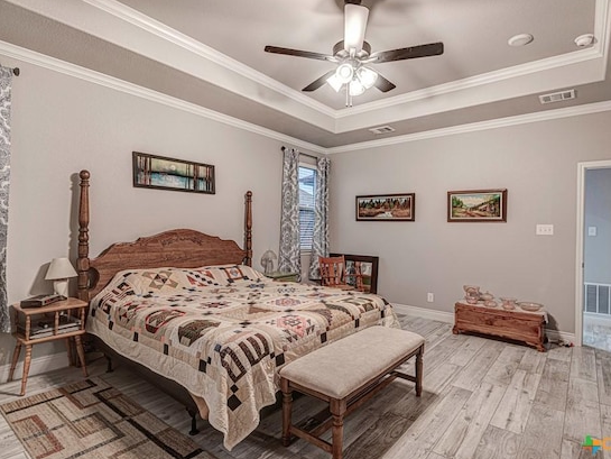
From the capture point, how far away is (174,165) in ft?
13.1

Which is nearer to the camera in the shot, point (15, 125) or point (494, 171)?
point (15, 125)

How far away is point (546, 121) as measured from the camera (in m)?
4.01

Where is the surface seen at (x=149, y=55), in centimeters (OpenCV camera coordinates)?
(-131, -147, 301)

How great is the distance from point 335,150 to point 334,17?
3.22m

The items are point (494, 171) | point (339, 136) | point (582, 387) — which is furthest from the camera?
point (339, 136)

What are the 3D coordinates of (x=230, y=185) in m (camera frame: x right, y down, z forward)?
(-0.97, -0.57, 4.61)

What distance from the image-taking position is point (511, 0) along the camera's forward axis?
2506mm

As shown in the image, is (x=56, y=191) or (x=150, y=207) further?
(x=150, y=207)

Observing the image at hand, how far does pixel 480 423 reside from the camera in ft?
7.50

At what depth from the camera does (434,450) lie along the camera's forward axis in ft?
6.64

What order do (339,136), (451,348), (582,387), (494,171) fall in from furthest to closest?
(339,136), (494,171), (451,348), (582,387)

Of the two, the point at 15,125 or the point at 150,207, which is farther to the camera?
the point at 150,207

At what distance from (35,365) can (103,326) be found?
733 millimetres

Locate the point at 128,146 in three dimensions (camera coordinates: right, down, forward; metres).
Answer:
(-1.81, -0.85, 3.65)

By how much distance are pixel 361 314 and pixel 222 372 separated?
53.1 inches

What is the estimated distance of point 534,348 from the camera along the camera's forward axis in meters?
3.66

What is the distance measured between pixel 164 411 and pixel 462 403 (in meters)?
2.15

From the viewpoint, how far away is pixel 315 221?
577 cm

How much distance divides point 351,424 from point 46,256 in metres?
2.90

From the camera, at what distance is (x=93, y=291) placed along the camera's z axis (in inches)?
128

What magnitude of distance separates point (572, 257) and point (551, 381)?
5.44 ft

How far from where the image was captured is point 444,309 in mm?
4777
